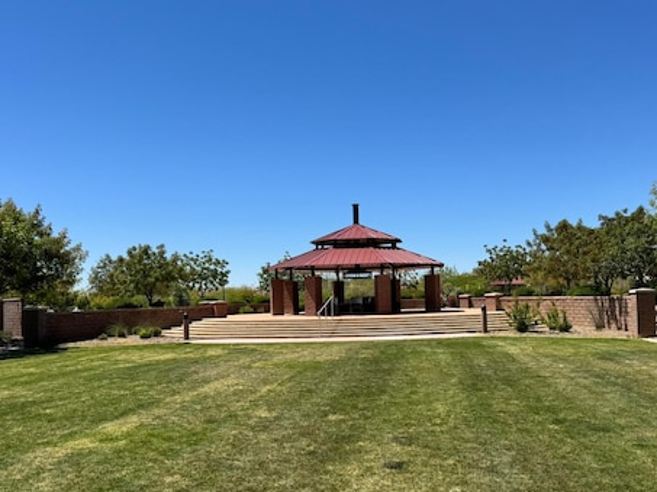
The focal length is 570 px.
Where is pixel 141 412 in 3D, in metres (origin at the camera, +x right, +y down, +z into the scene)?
(-2.76, 2.48, 8.49)

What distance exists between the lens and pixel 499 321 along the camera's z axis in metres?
23.7

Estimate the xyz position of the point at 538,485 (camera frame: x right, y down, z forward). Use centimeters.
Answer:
(191, 217, 497)

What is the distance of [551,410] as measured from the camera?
26.0 feet

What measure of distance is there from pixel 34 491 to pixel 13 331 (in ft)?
82.0

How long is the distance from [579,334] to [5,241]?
2107 centimetres

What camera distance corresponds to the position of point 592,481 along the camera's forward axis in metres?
5.03

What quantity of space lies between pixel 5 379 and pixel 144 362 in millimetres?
3191

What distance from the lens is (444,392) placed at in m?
9.50

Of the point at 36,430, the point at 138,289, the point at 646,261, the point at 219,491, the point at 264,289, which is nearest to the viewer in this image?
the point at 219,491

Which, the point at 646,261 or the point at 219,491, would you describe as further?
the point at 646,261

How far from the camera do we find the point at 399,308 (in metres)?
27.5

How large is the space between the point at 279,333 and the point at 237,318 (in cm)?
533

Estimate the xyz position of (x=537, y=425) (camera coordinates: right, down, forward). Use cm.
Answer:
(267, 230, 705)

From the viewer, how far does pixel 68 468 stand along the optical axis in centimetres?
591

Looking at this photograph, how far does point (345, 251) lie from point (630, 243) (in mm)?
12699

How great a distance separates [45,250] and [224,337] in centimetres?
829

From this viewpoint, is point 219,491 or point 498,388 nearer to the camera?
point 219,491

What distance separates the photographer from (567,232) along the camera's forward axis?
92.4 feet

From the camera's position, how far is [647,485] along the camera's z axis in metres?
4.90

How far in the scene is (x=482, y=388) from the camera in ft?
32.2

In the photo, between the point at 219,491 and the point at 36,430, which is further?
the point at 36,430

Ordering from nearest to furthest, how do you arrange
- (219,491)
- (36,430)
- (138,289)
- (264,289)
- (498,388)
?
(219,491) → (36,430) → (498,388) → (138,289) → (264,289)
